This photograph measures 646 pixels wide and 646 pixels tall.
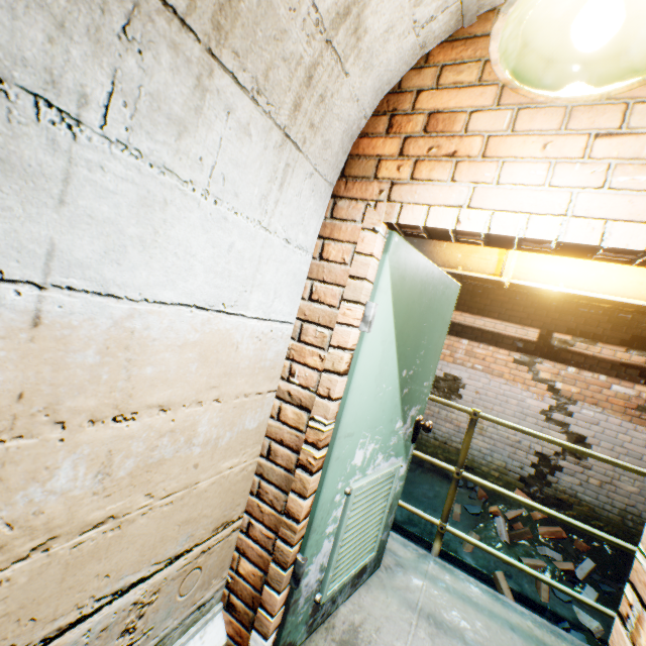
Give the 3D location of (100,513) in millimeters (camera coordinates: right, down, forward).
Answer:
(-635, 543, 921)

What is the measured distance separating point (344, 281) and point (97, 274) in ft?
3.05

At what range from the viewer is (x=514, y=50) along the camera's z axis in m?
0.96

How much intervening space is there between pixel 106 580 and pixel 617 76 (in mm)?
2146

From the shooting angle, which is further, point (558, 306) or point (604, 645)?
point (558, 306)

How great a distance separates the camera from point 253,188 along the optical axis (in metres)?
1.11

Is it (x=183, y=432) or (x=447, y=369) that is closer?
(x=183, y=432)

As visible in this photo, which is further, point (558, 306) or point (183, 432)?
point (558, 306)

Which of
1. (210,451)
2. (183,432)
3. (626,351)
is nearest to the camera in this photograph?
(183,432)

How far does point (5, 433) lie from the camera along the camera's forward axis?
68 cm

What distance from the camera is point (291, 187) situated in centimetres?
126

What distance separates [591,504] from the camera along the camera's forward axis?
465cm

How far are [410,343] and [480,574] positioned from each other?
391 centimetres

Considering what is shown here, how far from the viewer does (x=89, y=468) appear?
86 cm

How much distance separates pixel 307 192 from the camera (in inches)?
53.4

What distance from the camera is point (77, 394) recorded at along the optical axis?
0.79 metres

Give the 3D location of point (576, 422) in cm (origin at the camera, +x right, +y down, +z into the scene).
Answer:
(377, 148, 479)

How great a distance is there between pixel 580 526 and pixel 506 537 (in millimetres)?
2809

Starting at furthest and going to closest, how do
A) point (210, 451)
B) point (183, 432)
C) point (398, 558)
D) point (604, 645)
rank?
point (604, 645), point (398, 558), point (210, 451), point (183, 432)

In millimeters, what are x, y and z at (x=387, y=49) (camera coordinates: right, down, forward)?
(250, -1063, 1258)

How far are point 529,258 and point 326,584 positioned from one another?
3.64 m

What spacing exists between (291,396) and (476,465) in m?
5.11

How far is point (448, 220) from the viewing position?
1229mm
